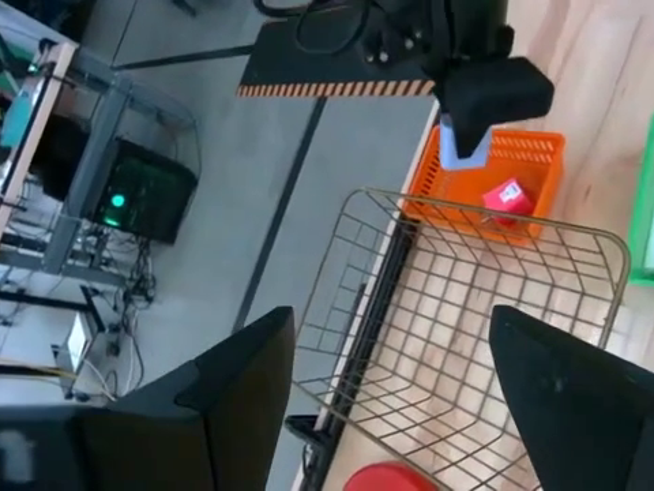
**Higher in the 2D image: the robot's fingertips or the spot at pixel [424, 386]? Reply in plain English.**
The robot's fingertips are higher in the 2D image.

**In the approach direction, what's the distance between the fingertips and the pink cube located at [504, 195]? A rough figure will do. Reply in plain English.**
Still 0.35 meters.

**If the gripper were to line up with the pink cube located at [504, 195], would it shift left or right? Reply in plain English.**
The pink cube located at [504, 195]? right.

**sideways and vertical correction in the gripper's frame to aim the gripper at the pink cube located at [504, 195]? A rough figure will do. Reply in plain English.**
Shift 0.14 meters to the right and 0.05 meters down.

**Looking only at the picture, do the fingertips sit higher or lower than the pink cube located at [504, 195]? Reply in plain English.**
In the picture, the fingertips appear lower than the pink cube located at [504, 195].

